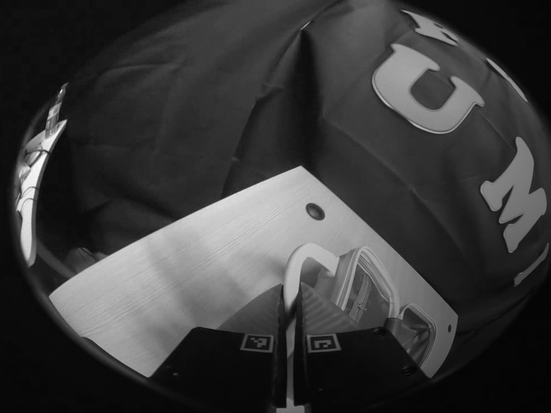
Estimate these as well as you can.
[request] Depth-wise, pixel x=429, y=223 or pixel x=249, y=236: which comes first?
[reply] pixel x=249, y=236
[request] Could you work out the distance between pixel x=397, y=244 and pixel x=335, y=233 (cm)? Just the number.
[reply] 24.7
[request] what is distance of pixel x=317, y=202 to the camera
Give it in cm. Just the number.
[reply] 45.5
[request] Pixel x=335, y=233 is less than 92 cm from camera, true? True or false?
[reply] true
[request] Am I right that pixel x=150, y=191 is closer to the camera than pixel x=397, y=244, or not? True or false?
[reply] false
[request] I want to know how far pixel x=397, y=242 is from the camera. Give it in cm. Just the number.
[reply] 45.6
